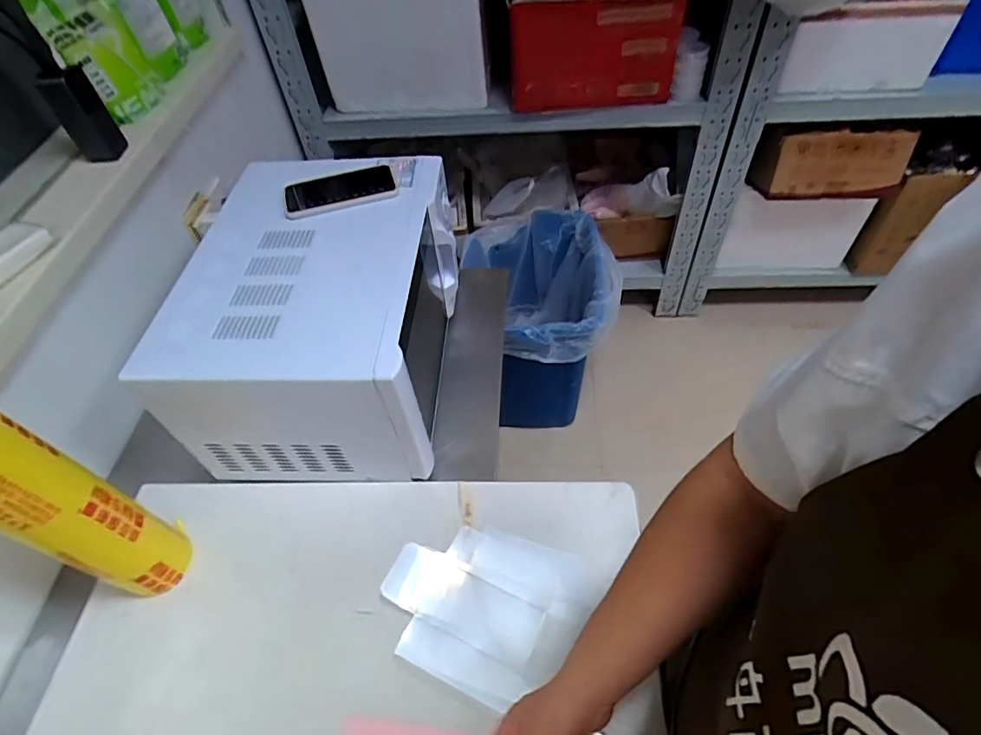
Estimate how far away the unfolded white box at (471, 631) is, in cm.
64.3
